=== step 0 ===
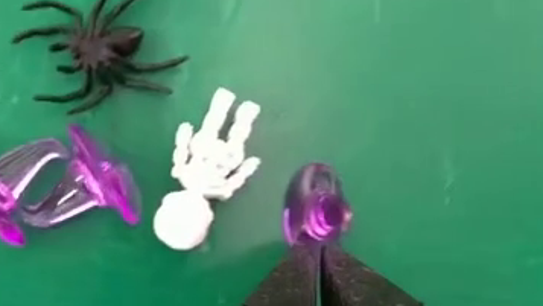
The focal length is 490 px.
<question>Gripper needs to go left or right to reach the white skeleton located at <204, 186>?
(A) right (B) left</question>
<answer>B</answer>
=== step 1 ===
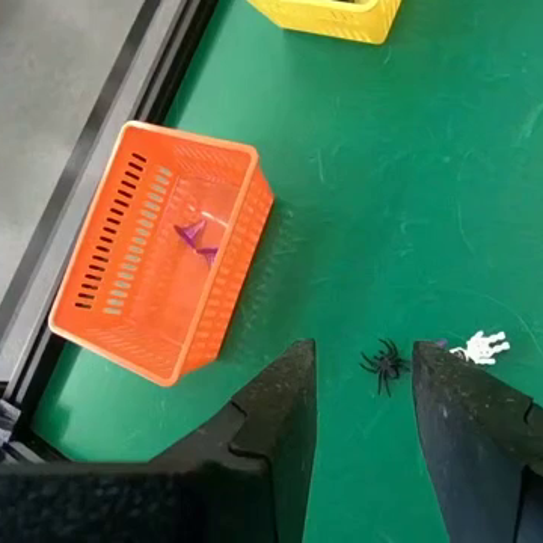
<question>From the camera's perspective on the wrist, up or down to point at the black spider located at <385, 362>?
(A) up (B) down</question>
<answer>B</answer>
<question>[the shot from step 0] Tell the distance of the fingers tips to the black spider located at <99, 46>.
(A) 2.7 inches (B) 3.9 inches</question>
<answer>A</answer>
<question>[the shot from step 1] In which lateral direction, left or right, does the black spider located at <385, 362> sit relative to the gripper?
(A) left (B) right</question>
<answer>B</answer>
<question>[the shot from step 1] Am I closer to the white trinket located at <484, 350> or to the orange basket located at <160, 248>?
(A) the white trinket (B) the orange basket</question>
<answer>A</answer>
